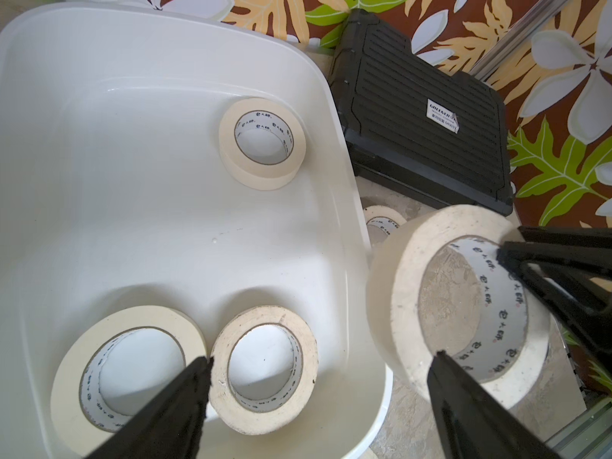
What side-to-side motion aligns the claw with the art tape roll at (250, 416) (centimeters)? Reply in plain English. Roughly 7.4 cm left for the art tape roll at (250, 416).
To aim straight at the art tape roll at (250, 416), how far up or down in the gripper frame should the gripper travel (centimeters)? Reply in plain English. You need 18.6 cm down.
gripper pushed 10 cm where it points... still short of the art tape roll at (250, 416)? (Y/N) N
